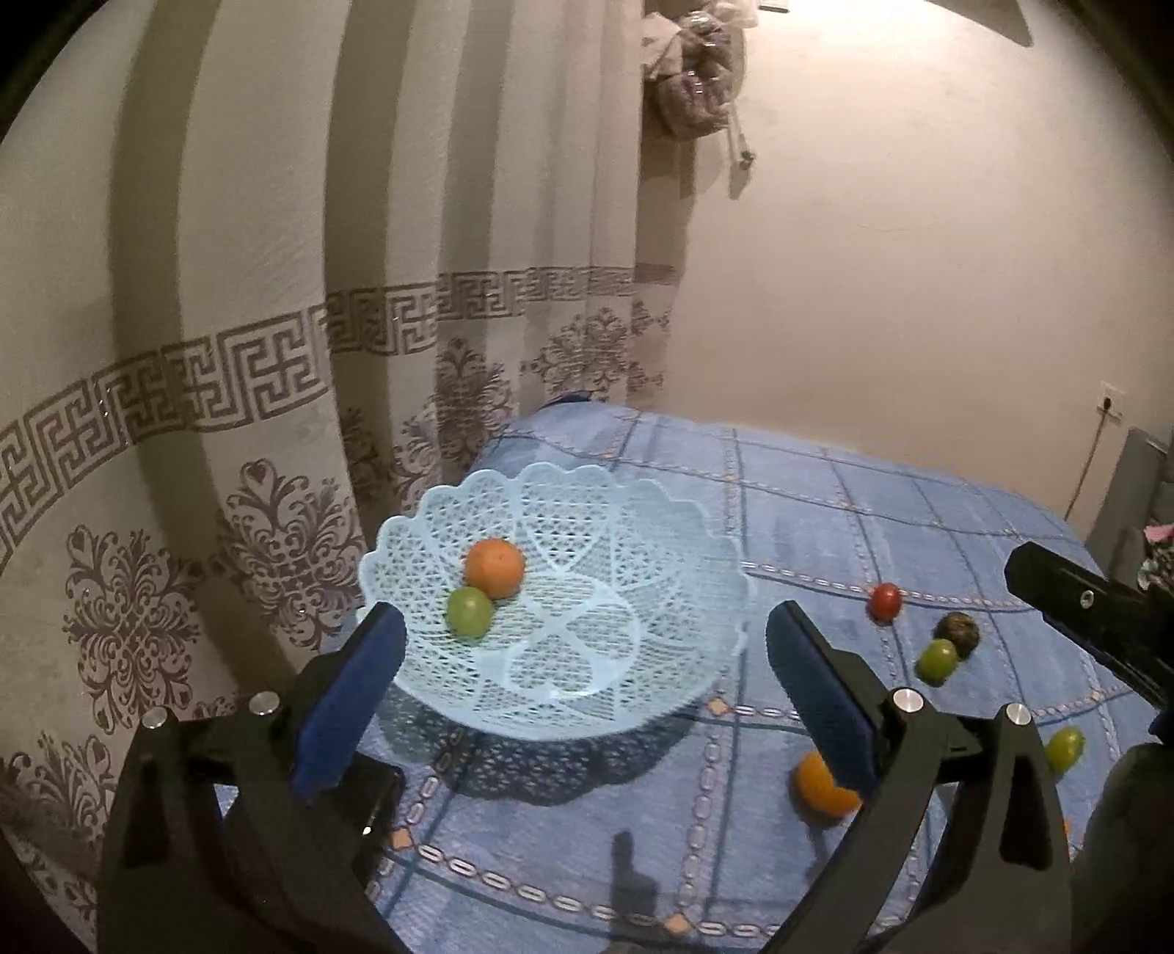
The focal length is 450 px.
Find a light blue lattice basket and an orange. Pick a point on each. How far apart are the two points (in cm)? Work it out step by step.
Light blue lattice basket: pixel (625, 621), depth ≈ 27.1 cm
Orange: pixel (495, 564), depth ≈ 26.8 cm
Offset across the image ≈ 8.7 cm
Depth offset = 27.1 - 26.8 = 0.3 cm
Straight-line distance = sqrt(offset across the image^2 + depth offset^2) = sqrt(8.7^2 + 0.3^2) = 8.7 cm
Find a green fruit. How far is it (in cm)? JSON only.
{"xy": [470, 610], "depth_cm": 24.3}
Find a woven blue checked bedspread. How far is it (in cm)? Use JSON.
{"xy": [666, 836], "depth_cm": 15.5}
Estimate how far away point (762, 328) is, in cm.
103.1
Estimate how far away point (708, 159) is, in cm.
88.3
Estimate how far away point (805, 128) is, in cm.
75.3
